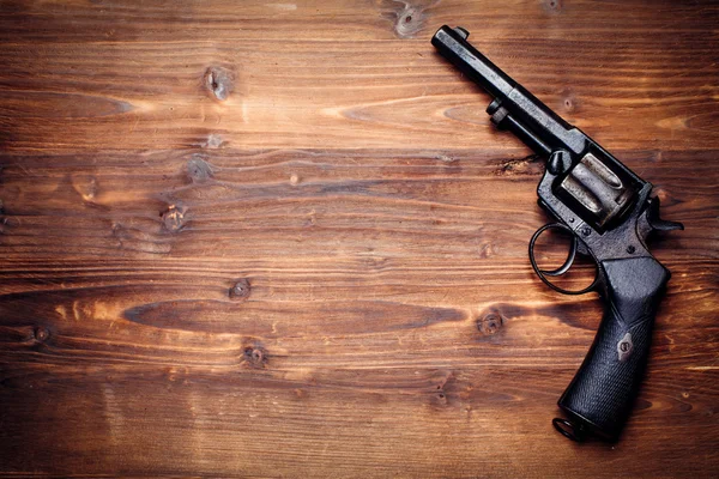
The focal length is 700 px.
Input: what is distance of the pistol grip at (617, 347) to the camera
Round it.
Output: About 0.39 m from the camera.
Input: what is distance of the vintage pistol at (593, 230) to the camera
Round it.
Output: About 0.40 m from the camera.
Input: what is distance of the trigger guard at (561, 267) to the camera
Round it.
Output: About 0.42 m from the camera.
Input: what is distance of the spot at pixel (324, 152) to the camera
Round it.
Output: About 0.44 m from the camera.
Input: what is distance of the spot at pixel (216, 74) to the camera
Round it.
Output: About 0.44 m from the camera.
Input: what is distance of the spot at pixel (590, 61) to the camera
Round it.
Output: About 0.44 m from the camera.
